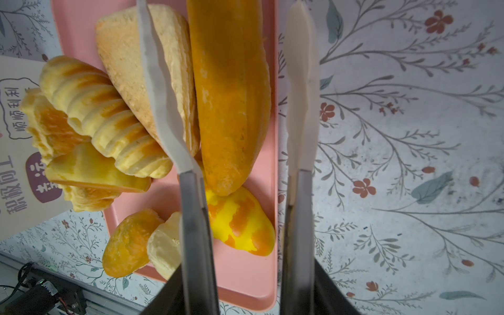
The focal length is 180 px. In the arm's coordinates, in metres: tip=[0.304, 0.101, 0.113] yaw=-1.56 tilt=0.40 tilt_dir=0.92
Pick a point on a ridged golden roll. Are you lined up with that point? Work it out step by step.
Ridged golden roll: at (77, 88)
Where the gripper would land: (277, 184)
Error right in the picture ≈ -0.174 m
Error up in the picture ≈ 0.088 m
Picture right, in the arm's axes = (cos(yaw), sin(yaw)) = (cos(-1.56), sin(-1.56)) = (0.011, -1.000)
Picture up, in the arm's axes = (-sin(yaw), cos(yaw)) = (1.000, 0.011)
Move = error right · picture right + error up · picture up = -0.174 · (0.011, -1.000) + 0.088 · (1.000, 0.011) = (0.086, 0.175) m
Target = tip + move = (0.304, 0.101) + (0.086, 0.175) = (0.390, 0.276) m
Length of the move = √(0.086² + 0.175²) = 0.195 m
Lined up (within 0.02 m)? 0.195 ≥ 0.02, so no
